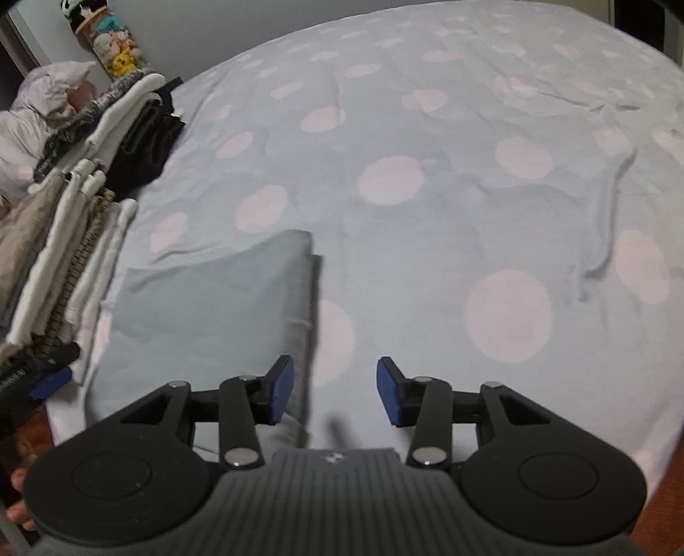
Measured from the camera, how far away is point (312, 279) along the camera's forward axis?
26.4 cm

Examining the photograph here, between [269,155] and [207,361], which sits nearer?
[207,361]

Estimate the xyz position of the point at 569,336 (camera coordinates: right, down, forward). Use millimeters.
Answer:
(160, 32, 173)

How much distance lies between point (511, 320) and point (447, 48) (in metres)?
0.52

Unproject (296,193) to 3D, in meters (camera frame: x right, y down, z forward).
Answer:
(-0.039, -0.099, 0.326)

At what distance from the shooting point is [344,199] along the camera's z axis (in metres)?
0.30

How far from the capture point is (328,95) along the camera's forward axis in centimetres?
43.2

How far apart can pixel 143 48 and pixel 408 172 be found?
2.13 metres

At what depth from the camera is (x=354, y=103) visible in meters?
0.40

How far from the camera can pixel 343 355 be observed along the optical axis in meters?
0.22

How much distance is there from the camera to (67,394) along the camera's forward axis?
0.30 meters

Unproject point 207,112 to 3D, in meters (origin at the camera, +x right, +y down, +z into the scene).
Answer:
(-0.269, -0.376, 0.576)

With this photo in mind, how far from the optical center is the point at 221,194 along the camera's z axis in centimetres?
37.4

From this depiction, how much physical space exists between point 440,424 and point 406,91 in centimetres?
43.8

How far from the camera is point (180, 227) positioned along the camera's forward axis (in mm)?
372

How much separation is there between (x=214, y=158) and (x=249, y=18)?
1.57 m

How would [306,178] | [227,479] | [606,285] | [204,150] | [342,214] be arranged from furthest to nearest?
[204,150]
[306,178]
[342,214]
[606,285]
[227,479]

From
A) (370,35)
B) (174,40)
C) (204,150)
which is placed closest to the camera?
(204,150)

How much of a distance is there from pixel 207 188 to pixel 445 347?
0.36 m

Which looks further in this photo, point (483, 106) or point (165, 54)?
point (165, 54)

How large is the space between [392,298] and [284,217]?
14.3cm

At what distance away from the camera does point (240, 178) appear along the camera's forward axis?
378 mm

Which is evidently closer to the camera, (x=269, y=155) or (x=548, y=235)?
(x=548, y=235)
